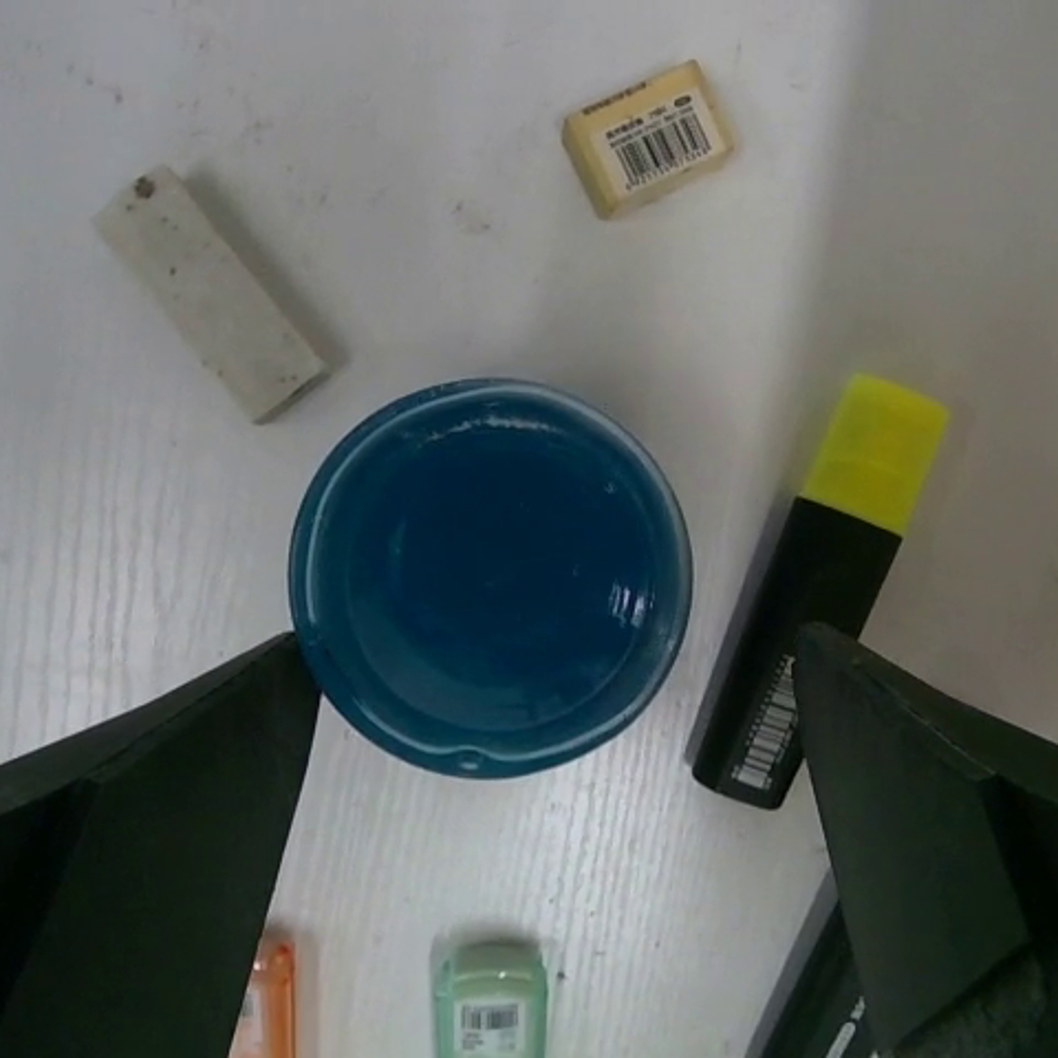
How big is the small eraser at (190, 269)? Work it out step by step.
Real span ≈ 5.5 cm
Edges: (126, 190), (293, 398)
Apparent span = √((293 - 126)² + (398 - 190)²) = 267 px
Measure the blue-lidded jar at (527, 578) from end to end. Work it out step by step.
Real span ≈ 6.4 cm
Edges: (289, 578), (691, 578)
Apparent span = 691 - 289 = 402 px
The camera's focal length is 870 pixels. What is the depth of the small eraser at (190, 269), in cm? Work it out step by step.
Distance = focal length · real span / apparent span = 870 · 5.5 / 267 = 17.9 cm
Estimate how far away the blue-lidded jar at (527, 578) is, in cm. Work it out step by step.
Distance = focal length · real span / apparent span = 870 · 6.4 / 402 = 13.9 cm
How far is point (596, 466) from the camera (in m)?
0.138
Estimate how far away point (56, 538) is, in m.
0.194
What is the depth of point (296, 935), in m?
0.208
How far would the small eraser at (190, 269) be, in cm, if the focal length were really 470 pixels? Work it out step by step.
Distance = focal length · real span / apparent span = 470 · 5.5 / 267 = 9.7 cm
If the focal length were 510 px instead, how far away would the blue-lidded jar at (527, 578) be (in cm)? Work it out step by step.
Distance = focal length · real span / apparent span = 510 · 6.4 / 402 = 8.1 cm
